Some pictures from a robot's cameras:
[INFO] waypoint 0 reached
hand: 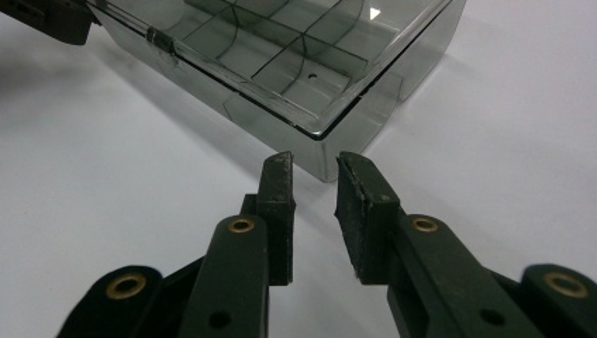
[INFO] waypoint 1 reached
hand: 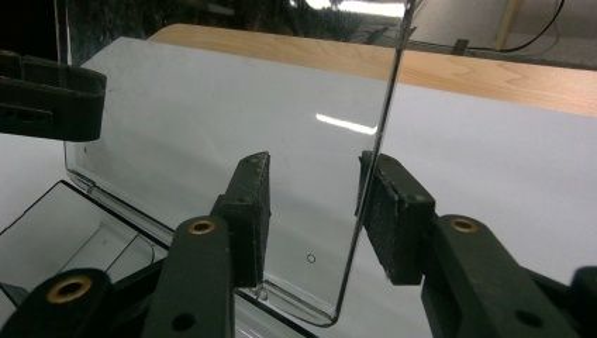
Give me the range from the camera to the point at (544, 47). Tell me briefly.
That's 1172 mm.
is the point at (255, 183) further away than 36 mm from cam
yep
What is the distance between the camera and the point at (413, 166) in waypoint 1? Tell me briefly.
Its depth is about 189 mm.
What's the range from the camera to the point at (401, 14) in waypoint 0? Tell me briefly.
About 190 mm from the camera.
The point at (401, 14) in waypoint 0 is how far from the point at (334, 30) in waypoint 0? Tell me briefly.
Approximately 44 mm.
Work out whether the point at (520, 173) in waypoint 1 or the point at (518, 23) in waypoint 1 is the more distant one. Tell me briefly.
The point at (518, 23) in waypoint 1, by depth.
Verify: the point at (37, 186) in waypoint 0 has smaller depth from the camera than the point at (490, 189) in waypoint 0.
nope
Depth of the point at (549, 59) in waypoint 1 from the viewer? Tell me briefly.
1125 mm from the camera.
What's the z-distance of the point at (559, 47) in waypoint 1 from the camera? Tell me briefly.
Around 1154 mm.
